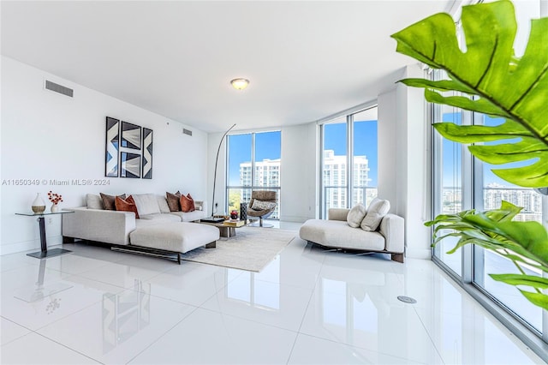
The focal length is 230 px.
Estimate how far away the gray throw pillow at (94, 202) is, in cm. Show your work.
Edge pixels: (85, 201), (101, 201)
True size: about 28.0 cm
Apparent size = 101 - 85 = 16 px
Depth = focal length * true size / apparent size = 230 * 28.0 / 16 = 402.5 cm
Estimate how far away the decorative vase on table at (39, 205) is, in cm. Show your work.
Edge pixels: (38, 193), (38, 214)
True size: about 29.6 cm
Apparent size = 214 - 193 = 21 px
Depth = focal length * true size / apparent size = 230 * 29.6 / 21 = 324.2 cm
